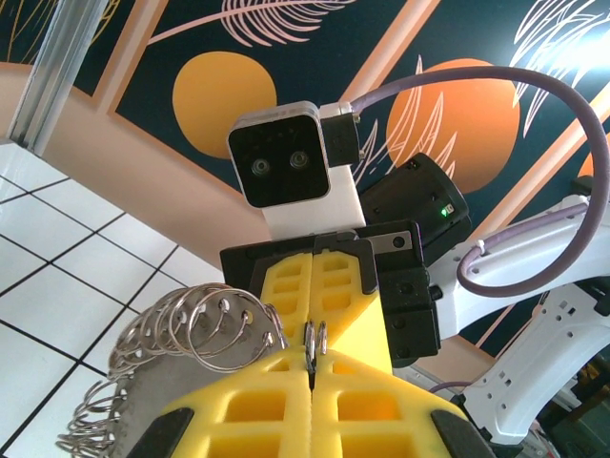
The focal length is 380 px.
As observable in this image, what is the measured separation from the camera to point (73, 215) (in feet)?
1.75

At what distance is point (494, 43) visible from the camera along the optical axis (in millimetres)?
598

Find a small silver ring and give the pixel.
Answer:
(311, 342)

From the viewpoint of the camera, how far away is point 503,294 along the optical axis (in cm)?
29.1

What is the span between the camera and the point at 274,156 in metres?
0.17

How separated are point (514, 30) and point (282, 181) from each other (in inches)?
24.07

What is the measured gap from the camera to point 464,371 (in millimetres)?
825

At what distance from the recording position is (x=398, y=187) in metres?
0.26

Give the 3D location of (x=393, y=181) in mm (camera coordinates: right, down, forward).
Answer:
(62, -34, 261)

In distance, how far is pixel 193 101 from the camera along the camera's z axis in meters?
0.64

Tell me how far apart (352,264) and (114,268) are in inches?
17.26

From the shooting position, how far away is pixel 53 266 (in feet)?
1.43

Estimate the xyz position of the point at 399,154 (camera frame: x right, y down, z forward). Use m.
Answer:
(0.171, -0.136, 0.665)

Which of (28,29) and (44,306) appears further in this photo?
(28,29)

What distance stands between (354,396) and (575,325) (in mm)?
420

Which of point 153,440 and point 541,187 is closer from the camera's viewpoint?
point 153,440

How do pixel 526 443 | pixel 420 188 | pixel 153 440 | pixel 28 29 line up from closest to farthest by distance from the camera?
pixel 153 440
pixel 420 188
pixel 28 29
pixel 526 443

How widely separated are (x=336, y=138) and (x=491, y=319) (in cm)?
74.7
